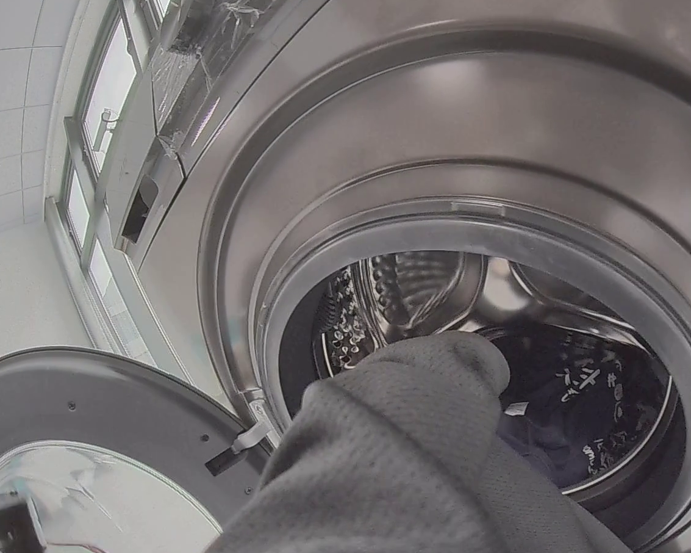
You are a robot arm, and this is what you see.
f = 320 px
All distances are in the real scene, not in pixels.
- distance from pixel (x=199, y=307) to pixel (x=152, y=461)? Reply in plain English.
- Around 15.2 cm.
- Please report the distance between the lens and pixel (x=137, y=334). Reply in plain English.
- It's 237.4 cm away.
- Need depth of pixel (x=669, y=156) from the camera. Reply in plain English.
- Roughly 7.5 cm.
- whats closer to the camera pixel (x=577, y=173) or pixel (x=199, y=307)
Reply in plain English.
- Closer: pixel (x=577, y=173)
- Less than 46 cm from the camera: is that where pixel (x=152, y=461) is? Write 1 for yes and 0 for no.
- 1
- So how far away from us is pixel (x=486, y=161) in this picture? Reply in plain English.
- That's 11.8 cm.
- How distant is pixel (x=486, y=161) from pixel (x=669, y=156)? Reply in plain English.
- Somewhere around 7.3 cm.
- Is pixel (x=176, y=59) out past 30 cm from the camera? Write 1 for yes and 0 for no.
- 0
